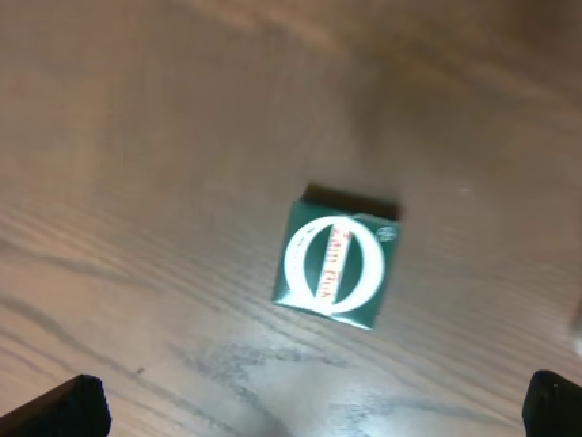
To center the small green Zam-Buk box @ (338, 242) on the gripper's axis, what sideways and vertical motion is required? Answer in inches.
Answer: right by 0.8 inches; down by 1.6 inches
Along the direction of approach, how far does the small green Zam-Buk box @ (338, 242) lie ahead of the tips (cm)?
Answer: 15.6 centimetres
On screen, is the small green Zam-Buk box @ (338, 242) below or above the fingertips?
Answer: above
